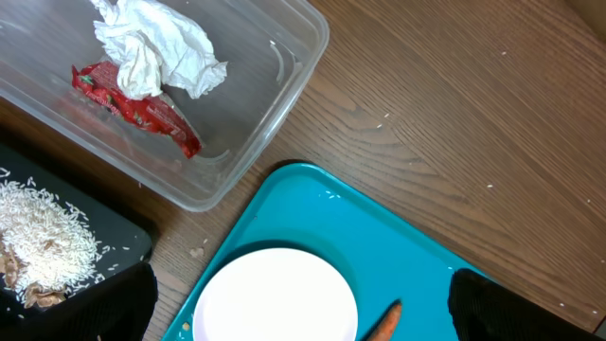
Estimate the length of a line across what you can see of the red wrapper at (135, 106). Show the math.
True span ≈ 12.9 cm
Opposite edges: (84, 68), (197, 152)
Span in the image = sqrt((197 - 84)^2 + (152 - 68)^2) = 141 px
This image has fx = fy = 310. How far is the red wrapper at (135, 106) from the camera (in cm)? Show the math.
Distance = focal length * true span / span in the image = 310 * 12.9 / 141 = 28.4 cm
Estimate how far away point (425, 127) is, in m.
0.366
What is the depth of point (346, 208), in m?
0.363
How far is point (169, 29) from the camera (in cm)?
28.0
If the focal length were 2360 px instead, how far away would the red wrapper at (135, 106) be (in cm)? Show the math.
Distance = focal length * true span / span in the image = 2360 * 12.9 / 141 = 215.9 cm
